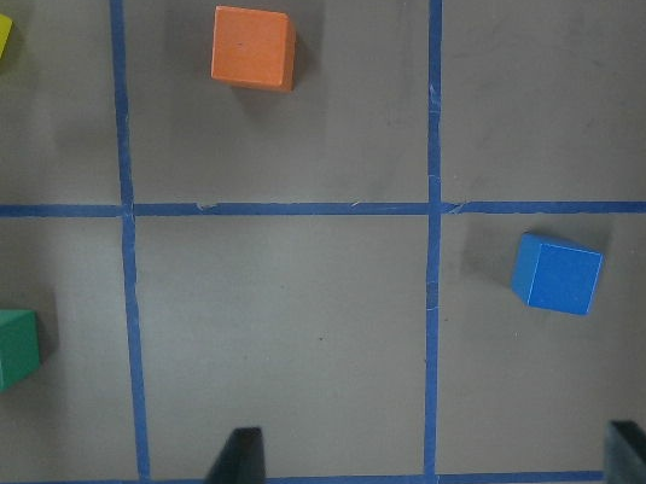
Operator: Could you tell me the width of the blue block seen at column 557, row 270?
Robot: about 6.4 centimetres
